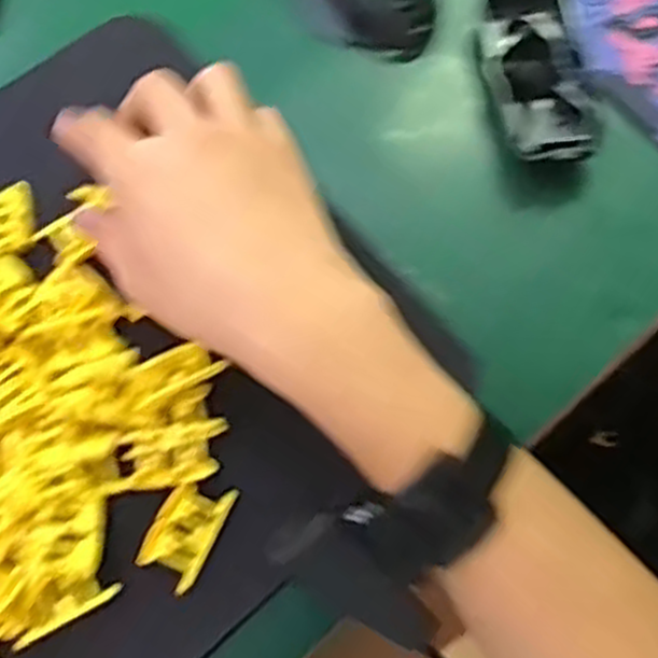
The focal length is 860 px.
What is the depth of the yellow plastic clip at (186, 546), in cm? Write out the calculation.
Edges: (231, 491), (179, 595)
Real span: about 5.3 cm
Apparent span = sqrt((231 - 179)^2 + (595 - 491)^2) = 116 px
Depth = focal length * real span / apparent span = 860 * 5.3 / 116 = 39.3 cm
